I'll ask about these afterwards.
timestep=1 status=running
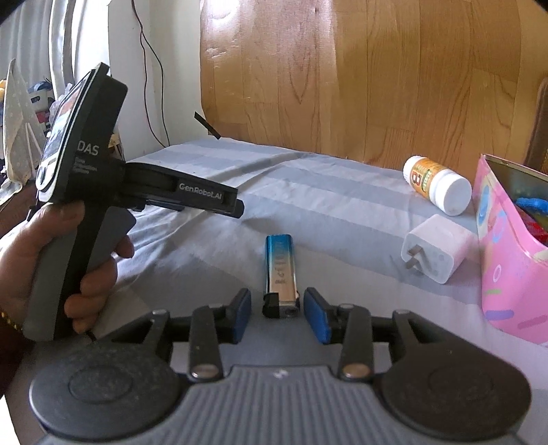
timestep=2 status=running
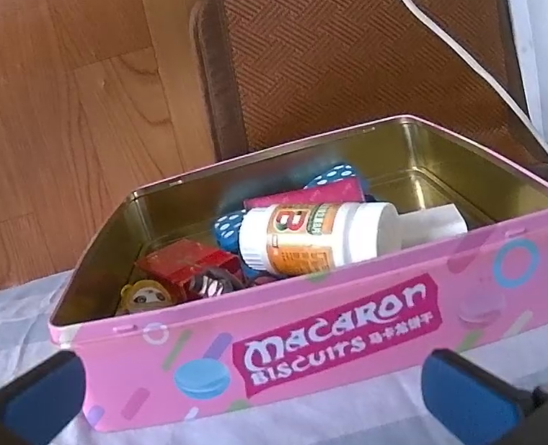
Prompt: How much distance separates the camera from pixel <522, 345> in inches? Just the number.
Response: 10.2

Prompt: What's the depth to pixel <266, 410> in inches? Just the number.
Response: 10.4

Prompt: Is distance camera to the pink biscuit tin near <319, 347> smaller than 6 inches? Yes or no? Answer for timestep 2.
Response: No

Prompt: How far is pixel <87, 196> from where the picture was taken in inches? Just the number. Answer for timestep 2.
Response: 21.7

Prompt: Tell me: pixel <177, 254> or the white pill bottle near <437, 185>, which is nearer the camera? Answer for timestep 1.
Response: pixel <177, 254>

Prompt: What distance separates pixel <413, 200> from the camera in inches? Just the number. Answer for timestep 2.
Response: 20.1

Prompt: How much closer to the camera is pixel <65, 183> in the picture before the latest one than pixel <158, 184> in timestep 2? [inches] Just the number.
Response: 16.8

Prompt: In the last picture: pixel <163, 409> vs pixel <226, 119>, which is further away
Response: pixel <226, 119>

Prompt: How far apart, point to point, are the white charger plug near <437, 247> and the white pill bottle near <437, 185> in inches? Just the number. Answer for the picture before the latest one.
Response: 5.3

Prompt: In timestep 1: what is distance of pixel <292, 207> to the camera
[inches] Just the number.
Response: 10.6

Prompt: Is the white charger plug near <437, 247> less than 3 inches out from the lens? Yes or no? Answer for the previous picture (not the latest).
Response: No

